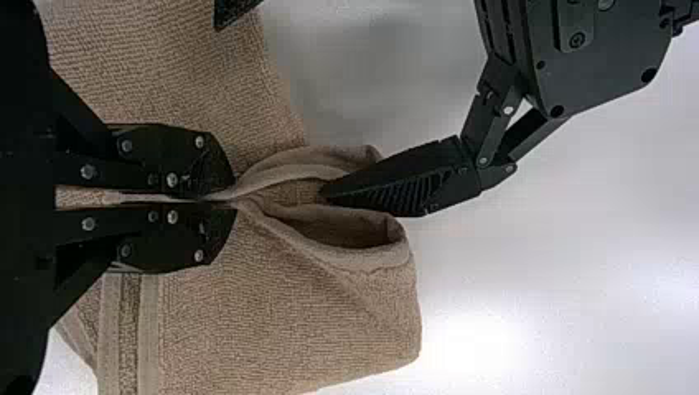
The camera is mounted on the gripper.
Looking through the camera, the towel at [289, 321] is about 0.218 m away.
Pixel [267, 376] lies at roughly 0.215 m from the camera.
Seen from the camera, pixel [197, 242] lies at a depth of 0.165 m.
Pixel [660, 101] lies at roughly 0.286 m from the camera.
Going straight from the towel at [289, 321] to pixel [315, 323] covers 0.017 m.
